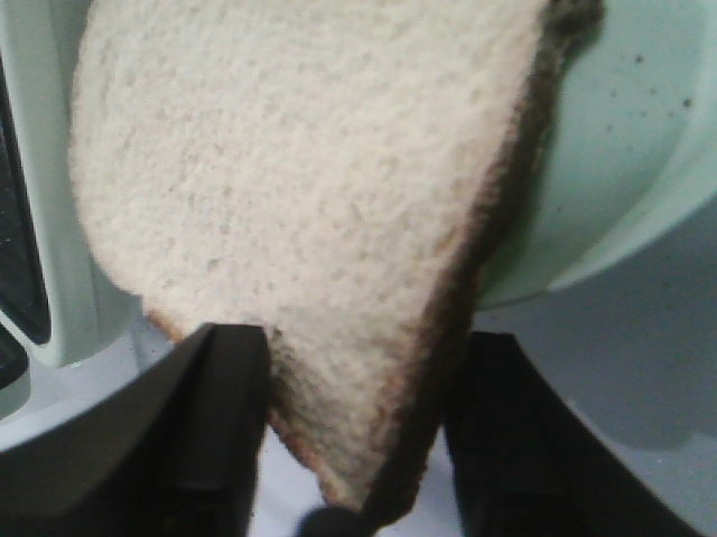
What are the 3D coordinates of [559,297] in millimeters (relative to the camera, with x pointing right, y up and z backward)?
(46, -12, -128)

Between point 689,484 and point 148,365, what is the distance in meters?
0.247

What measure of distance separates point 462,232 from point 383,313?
0.074 ft

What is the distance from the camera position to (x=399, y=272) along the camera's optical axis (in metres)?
0.103

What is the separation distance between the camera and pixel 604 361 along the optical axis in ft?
0.406

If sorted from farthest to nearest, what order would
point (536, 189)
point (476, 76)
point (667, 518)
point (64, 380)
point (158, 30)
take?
1. point (64, 380)
2. point (158, 30)
3. point (536, 189)
4. point (476, 76)
5. point (667, 518)

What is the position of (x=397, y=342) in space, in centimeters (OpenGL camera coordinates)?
(0.7, -1.8, -10.3)

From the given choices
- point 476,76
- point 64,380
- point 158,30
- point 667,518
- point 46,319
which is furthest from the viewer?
point 64,380

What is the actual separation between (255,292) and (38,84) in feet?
0.327

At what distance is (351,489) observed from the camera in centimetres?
11.2

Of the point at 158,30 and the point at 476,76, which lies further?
the point at 158,30

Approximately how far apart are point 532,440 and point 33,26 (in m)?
0.172

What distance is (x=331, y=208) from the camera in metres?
0.114

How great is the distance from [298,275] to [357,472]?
42 millimetres

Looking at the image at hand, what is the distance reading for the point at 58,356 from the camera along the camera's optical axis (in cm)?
20.1

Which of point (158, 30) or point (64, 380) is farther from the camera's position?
point (64, 380)

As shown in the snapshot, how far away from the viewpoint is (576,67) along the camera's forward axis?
4.10 inches

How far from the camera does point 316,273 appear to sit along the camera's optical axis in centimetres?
11.8

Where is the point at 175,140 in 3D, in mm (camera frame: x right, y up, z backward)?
(-48, 27, -144)

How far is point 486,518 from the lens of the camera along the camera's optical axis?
0.080 m

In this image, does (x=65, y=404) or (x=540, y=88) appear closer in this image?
(x=540, y=88)

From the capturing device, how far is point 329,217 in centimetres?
11.4

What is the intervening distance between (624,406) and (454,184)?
2.69 inches
